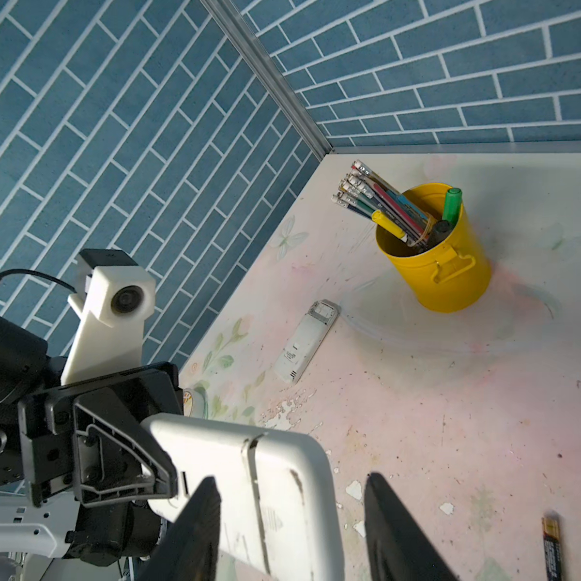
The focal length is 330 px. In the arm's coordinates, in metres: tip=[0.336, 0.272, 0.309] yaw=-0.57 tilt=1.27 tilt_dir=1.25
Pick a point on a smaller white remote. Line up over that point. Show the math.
Smaller white remote: pixel (304, 342)
Going straight down, the gripper lands at: (504, 564)
Error right in the picture: about -0.177 m
Error up in the picture: about 0.274 m
Picture right, in the arm's axes = (cos(yaw), sin(yaw)) = (cos(-0.57), sin(-0.57)) = (0.842, -0.540)
Picture up, in the arm's axes = (-sin(yaw), cos(yaw)) = (0.540, 0.842)
Move = error right * picture right + error up * picture up = -0.177 * (0.842, -0.540) + 0.274 * (0.540, 0.842) = (-0.001, 0.326) m
Goal = tip + move = (0.336, 0.272) + (-0.001, 0.326) = (0.335, 0.598) m
Length of the move = sqrt((-0.001)^2 + 0.326^2) = 0.326 m
Lined up to begin with (within 0.02 m)? 0.326 >= 0.02, so no
